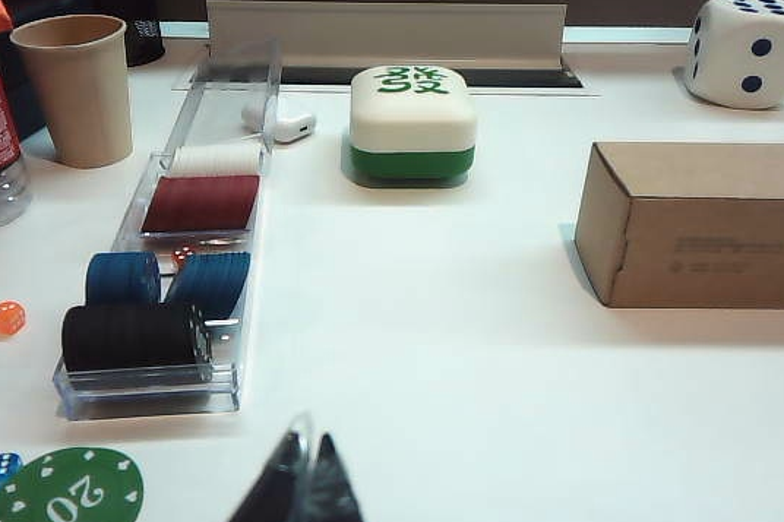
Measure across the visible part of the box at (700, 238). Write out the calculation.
Actual size ~ 8.8 cm
Endpoints: (700, 306), (701, 143)
Size in the image = sqrt((701 - 700)**2 + (306 - 143)**2) = 163 px
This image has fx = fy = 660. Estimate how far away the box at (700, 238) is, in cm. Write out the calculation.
Depth = focal length * actual size / size in the image = 660 * 8.8 / 163 = 35.6 cm
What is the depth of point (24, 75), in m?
0.49
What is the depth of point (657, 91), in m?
0.62
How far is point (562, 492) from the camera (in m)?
0.26
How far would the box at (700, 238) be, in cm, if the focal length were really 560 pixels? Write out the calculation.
Depth = focal length * actual size / size in the image = 560 * 8.8 / 163 = 30.2 cm
